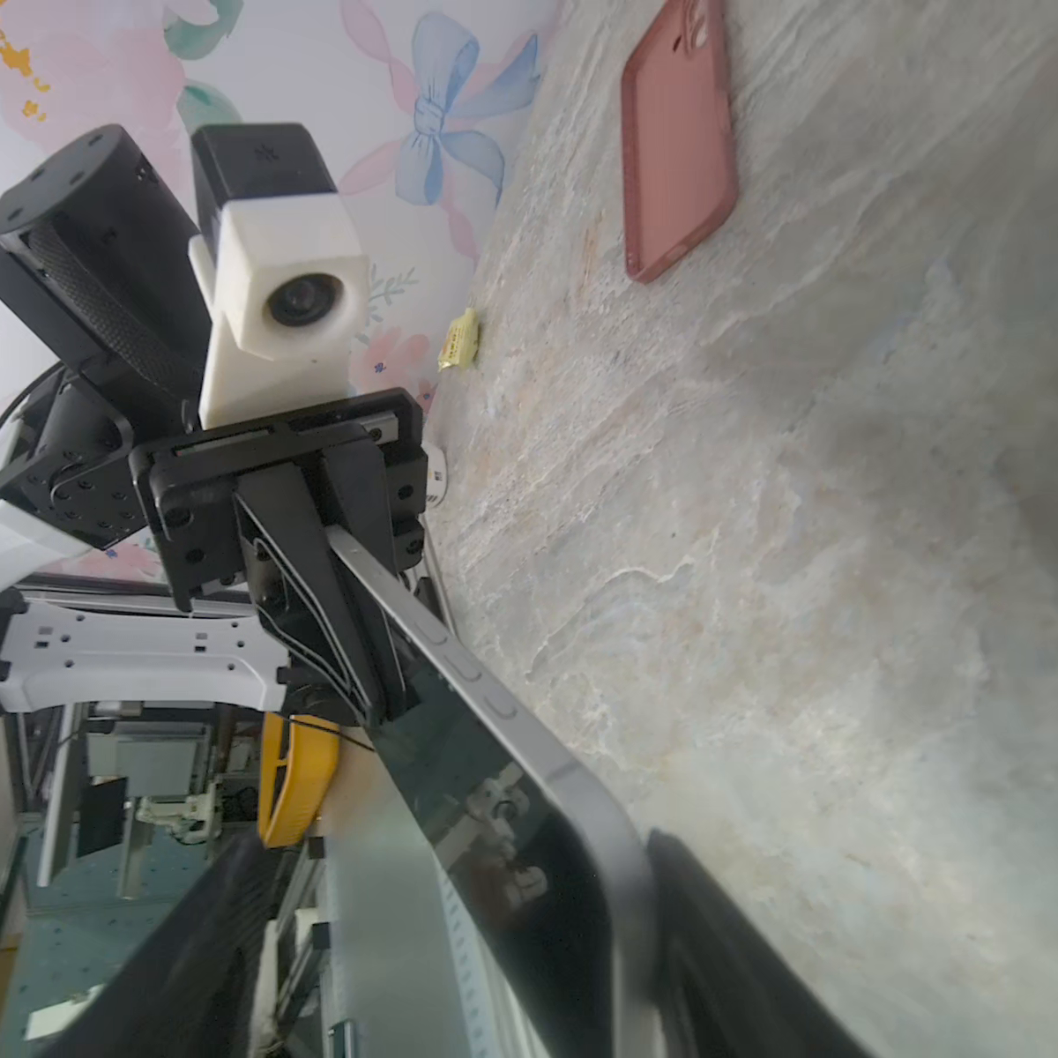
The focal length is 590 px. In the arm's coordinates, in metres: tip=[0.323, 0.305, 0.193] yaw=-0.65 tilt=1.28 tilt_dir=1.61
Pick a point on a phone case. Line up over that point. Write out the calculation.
Phone case: pixel (678, 130)
Spot straight below the gripper: (525, 862)
Gap right in the picture ≈ -0.063 m (measured parallel to the ground, though from here the point appears right of the landing spot)
Gap up in the picture ≈ 0.334 m
Picture right, in the arm's axes = (cos(yaw), sin(yaw)) = (cos(-0.65), sin(-0.65)) = (0.796, -0.605)
Picture up, in the arm's axes = (-sin(yaw), cos(yaw)) = (0.605, 0.796)
Move = gap right · picture right + gap up · picture up = -0.063 · (0.796, -0.605) + 0.334 · (0.605, 0.796) = (0.152, 0.304) m
Target = tip + move = (0.323, 0.305) + (0.152, 0.304) = (0.475, 0.609) m
Length of the move = √(0.152² + 0.304²) = 0.340 m
Lined up before the move (within 0.02 m)? 0.340 ≥ 0.02, so no
